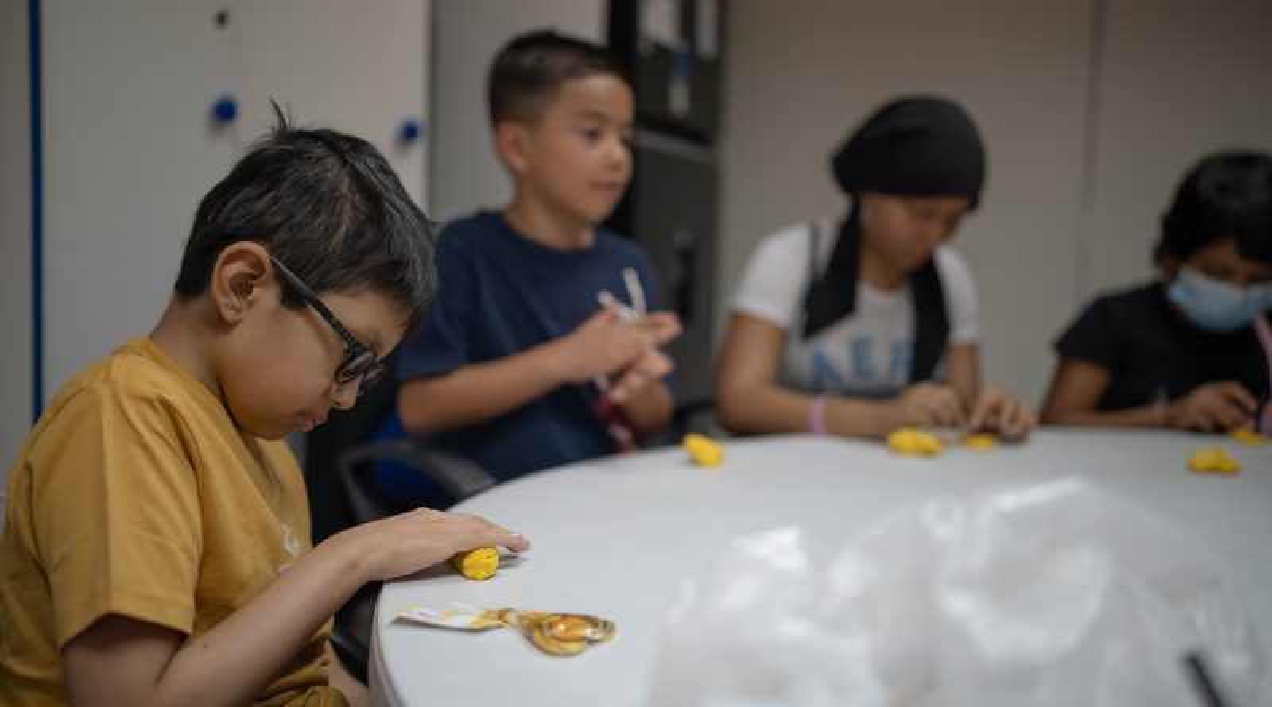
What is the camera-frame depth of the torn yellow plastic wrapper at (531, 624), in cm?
61.9
